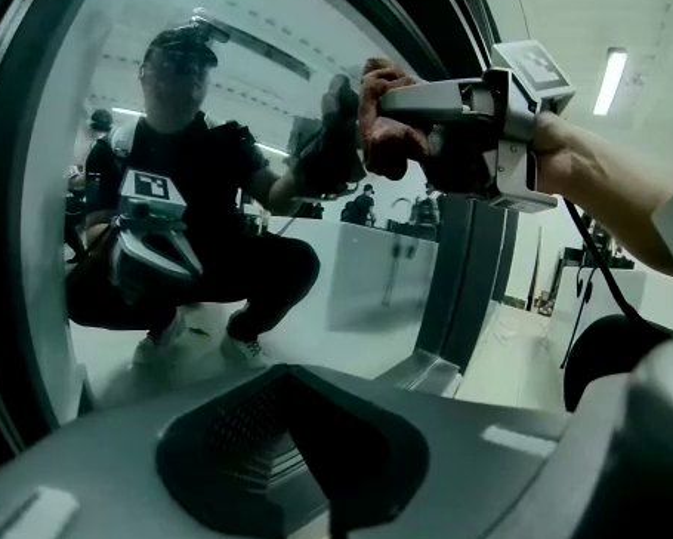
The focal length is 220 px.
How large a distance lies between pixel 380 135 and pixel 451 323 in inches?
28.06

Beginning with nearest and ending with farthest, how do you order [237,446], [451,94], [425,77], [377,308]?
[237,446] < [451,94] < [425,77] < [377,308]

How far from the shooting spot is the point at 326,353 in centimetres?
102.3

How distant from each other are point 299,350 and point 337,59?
3425mm

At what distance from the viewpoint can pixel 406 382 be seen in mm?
582

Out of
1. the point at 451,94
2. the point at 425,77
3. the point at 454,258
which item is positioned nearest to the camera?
the point at 451,94

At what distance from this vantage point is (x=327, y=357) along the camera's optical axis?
98.8 centimetres

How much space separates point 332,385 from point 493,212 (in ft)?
2.479

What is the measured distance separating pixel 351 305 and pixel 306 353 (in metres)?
0.440

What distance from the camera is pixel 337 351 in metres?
1.058

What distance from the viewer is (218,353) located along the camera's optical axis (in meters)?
0.774

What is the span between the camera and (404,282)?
1734 mm

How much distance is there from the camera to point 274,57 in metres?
2.124

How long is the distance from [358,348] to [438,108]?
109.8 centimetres

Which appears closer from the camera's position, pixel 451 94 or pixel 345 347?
pixel 451 94

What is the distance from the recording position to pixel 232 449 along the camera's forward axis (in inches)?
2.55

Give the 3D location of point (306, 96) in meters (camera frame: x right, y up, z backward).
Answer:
(-0.363, 2.807, -3.063)

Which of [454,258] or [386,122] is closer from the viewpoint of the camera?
[386,122]

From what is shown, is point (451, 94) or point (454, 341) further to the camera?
point (454, 341)

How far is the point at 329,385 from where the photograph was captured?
84 mm

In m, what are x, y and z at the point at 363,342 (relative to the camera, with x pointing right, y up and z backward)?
(0.150, -0.392, -1.195)

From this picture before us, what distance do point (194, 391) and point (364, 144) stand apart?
0.742 feet

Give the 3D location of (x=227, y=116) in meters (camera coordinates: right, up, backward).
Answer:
(-1.700, 2.560, -2.921)
